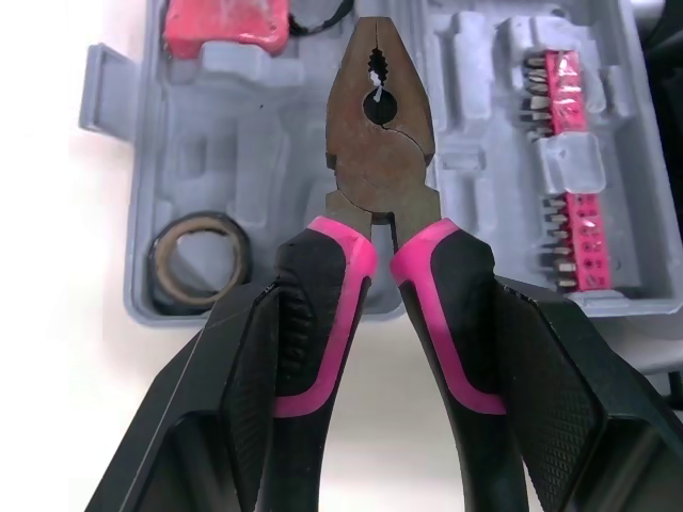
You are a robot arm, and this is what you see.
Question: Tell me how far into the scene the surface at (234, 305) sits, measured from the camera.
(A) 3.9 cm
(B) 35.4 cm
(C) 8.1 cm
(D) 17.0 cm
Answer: (C) 8.1 cm

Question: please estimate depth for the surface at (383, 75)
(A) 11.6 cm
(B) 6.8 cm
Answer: (A) 11.6 cm

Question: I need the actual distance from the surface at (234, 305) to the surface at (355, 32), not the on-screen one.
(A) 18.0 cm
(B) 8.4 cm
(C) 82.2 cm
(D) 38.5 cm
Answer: (B) 8.4 cm

